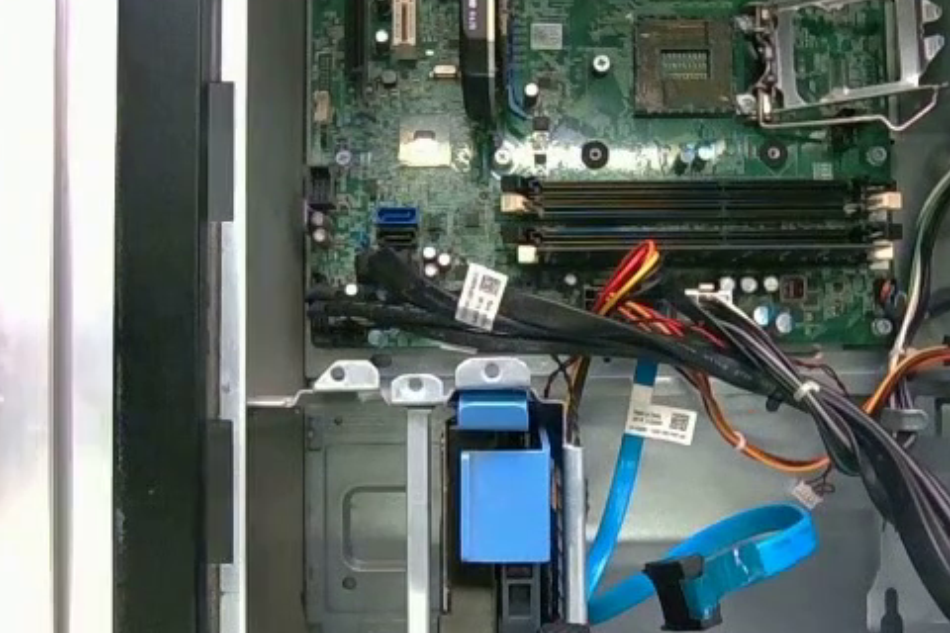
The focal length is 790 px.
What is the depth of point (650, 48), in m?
0.327
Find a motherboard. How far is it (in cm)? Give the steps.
Position in the image: (545, 54)
Endpoints: (312, 104), (884, 111)
Size in pixels = sqrt((884 - 312)^2 + (111 - 104)^2) = 572 px
Real size ≈ 23.4 cm
Distance from the camera = focal length * real size / size in pixels = 790 * 23.4 / 572 = 32.3 cm
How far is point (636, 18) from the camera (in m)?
0.329
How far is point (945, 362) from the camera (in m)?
0.291
